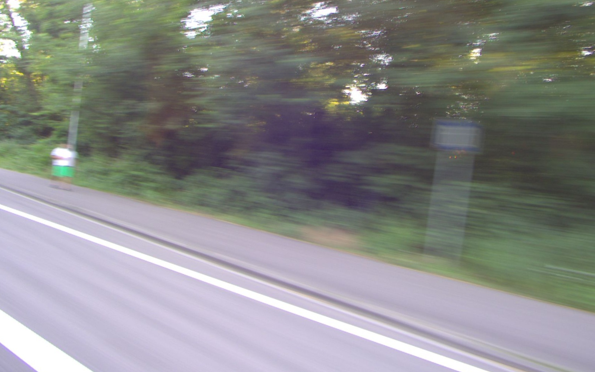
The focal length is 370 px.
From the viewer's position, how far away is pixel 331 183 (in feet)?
37.9

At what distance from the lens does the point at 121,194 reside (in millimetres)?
14009

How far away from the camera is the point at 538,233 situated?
25.7ft

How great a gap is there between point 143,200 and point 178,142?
345cm

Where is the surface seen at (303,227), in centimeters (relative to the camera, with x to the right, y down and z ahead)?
(17, 112, 1046)

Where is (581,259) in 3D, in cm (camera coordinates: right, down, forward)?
(519, 130, 686)

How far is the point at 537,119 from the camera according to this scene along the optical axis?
7.18 meters

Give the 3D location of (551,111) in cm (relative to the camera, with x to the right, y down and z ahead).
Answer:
(464, -131, 682)

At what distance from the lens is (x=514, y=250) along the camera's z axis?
7202mm

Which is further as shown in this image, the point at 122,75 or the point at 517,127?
the point at 122,75

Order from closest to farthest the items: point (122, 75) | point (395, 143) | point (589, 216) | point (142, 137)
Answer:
point (589, 216) < point (395, 143) < point (122, 75) < point (142, 137)

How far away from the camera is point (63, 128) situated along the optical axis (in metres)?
25.5

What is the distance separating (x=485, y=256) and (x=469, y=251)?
0.72 m

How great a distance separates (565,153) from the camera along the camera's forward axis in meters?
7.59

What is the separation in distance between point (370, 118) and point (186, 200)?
681 cm

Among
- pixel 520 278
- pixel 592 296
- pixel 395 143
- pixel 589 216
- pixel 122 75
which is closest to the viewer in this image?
pixel 592 296

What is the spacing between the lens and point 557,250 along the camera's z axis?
6940 millimetres

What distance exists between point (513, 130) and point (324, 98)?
4.08 meters

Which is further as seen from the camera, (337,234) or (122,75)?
(122,75)

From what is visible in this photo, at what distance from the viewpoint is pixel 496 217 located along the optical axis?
8.31 metres

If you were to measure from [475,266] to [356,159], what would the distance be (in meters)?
3.78

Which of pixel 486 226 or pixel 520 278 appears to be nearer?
pixel 520 278

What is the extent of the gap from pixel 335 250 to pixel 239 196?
15.9 ft
